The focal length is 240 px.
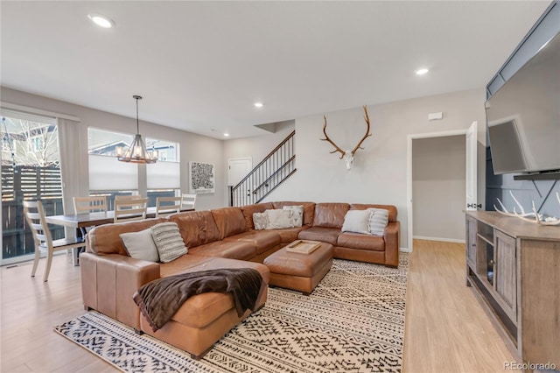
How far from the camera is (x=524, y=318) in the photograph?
1.54 meters

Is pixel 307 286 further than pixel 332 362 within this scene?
Yes

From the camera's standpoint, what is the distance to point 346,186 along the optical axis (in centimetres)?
489

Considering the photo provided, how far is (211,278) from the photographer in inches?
74.1

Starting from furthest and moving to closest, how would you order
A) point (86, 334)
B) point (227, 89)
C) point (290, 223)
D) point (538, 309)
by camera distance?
point (290, 223) → point (227, 89) → point (86, 334) → point (538, 309)

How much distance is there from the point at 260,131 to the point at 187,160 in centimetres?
217

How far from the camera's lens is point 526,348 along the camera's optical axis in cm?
154

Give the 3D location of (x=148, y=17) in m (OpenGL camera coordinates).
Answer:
(-1.15, 1.47, -2.09)

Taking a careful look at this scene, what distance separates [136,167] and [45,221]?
248cm

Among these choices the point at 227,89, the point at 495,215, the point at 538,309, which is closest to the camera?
the point at 538,309

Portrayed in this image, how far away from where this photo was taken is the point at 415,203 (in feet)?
17.1

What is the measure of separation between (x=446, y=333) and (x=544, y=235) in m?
1.04

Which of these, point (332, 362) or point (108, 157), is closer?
point (332, 362)

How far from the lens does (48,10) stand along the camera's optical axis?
199 cm

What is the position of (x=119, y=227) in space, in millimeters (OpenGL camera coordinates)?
(-1659, -421, -2479)

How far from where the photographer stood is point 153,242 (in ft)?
8.29

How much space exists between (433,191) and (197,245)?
187 inches

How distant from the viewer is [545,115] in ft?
5.93

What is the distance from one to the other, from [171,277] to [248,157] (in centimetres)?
569

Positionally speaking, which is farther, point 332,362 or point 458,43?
point 458,43

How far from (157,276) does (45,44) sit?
105 inches

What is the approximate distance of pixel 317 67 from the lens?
10.1ft

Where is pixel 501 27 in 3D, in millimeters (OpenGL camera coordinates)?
(2117, 1516, -2289)
